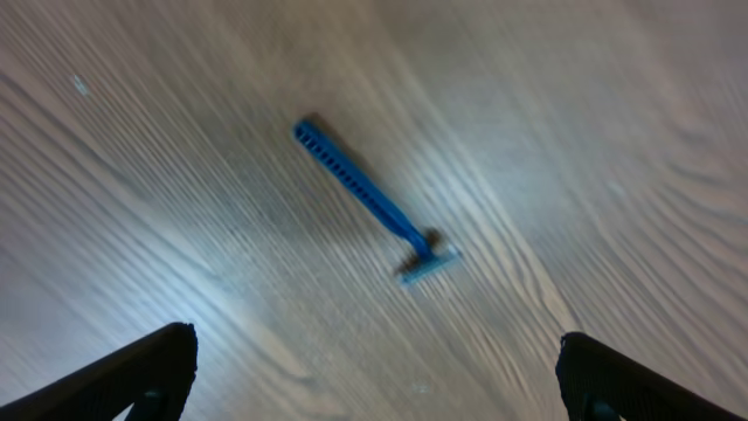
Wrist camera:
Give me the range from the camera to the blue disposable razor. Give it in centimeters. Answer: 23.1
